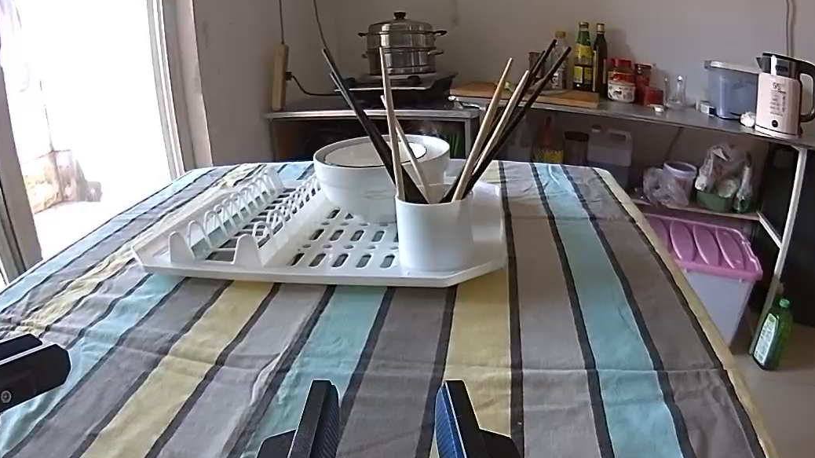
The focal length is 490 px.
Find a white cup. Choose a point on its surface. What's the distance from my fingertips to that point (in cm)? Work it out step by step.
Where the fingertips would meet: at (386, 408), depth ~ 12.9 cm
White cup: at (436, 235), depth ~ 40.3 cm
Ahead = object depth - fingertip depth = 40.3 - 12.9 = 27.4 cm
Right of the fingertips ~ 4.4 cm
Down from the fingertips ~ -7.0 cm
Total distance = sqrt(ahead**2 + right**2 + down**2) = sqrt(27.4**2 + 4.4**2 + (-7.0)**2) = 28.6 cm
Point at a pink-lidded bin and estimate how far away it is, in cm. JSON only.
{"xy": [715, 256], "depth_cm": 122.6}
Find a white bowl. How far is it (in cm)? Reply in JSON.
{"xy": [353, 178], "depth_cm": 48.9}
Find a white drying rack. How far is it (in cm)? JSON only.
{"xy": [218, 246], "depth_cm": 50.8}
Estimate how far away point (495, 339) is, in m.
0.342
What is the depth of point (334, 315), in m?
0.383
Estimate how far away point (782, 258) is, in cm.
110.9
